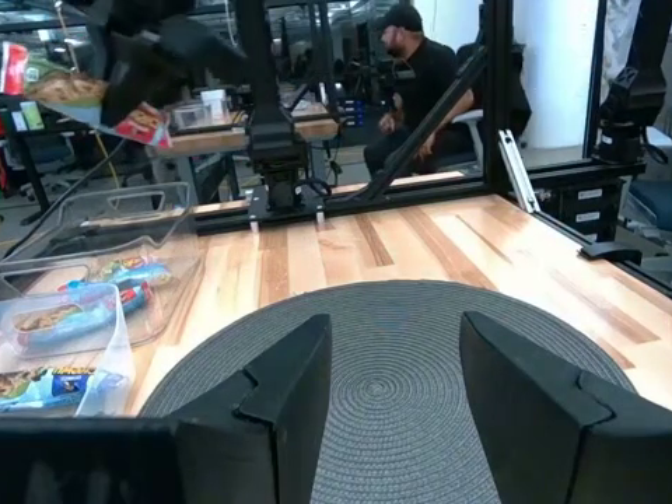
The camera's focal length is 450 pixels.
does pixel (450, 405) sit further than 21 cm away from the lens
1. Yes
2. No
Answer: 1.
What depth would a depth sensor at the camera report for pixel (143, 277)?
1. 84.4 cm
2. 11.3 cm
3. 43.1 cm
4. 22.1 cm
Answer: 3.
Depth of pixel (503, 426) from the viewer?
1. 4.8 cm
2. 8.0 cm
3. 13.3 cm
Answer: 2.
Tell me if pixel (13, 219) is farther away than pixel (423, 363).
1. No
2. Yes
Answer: 2.
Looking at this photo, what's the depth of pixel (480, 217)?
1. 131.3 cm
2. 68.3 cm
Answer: 2.
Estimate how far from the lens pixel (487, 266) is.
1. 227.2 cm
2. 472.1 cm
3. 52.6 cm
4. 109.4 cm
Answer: 3.
